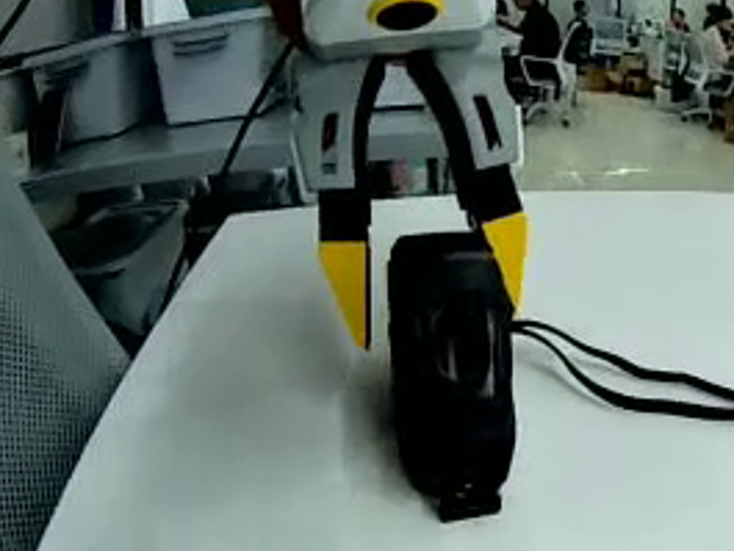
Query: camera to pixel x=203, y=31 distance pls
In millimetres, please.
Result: Roughly 1162 millimetres.
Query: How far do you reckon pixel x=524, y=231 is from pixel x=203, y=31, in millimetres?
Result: Roughly 1127 millimetres.
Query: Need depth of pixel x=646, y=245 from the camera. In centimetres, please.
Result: Roughly 41.4 centimetres.
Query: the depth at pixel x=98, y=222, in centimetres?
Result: Roughly 159.1 centimetres.
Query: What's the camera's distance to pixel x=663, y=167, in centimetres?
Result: Roughly 343.2 centimetres.
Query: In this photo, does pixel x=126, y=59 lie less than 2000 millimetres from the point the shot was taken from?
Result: Yes.
